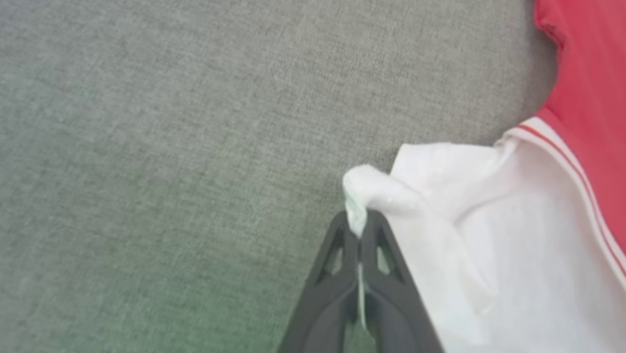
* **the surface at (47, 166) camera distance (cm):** 13.4
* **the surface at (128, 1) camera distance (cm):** 16.6
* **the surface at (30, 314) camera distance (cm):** 11.9
